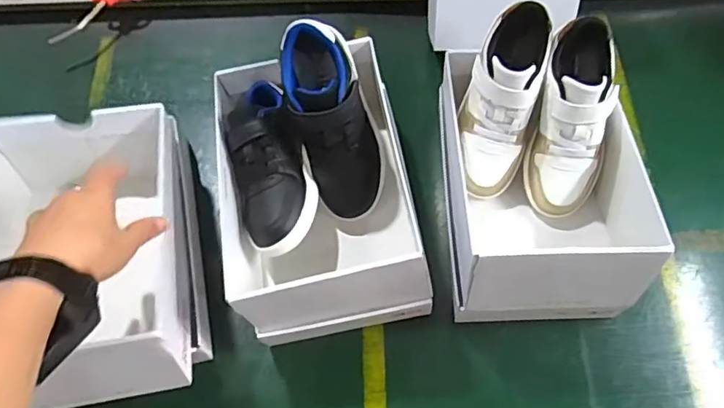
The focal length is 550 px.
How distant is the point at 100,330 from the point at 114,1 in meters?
0.486

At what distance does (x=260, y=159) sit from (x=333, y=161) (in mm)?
82

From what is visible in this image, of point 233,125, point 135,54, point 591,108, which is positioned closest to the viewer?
point 591,108

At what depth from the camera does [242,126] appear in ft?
1.933

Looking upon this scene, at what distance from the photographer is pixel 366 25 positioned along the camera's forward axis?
2.693 ft

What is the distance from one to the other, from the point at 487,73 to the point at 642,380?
374 millimetres

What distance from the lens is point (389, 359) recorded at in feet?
1.920

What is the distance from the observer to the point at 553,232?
2.013 ft

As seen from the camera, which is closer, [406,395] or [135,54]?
[406,395]

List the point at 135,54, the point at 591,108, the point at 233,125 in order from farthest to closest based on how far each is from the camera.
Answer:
the point at 135,54 > the point at 233,125 > the point at 591,108

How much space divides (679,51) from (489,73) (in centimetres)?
54.9

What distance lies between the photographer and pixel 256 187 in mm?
575

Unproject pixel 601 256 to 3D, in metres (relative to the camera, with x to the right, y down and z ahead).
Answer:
(0.227, 0.049, 0.495)

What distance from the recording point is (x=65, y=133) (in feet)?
2.052

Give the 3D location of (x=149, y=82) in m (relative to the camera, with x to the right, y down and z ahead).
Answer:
(-0.284, -0.162, 0.781)

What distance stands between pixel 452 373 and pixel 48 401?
0.387 meters

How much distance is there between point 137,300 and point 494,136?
0.409 metres

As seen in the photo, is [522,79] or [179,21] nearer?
[522,79]

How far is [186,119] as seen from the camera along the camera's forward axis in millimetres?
747

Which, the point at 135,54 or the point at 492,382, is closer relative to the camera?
the point at 492,382

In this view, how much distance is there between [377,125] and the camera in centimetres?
62.0

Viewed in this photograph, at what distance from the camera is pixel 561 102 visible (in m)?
0.554

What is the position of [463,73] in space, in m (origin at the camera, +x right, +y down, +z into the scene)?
(0.119, -0.149, 0.633)
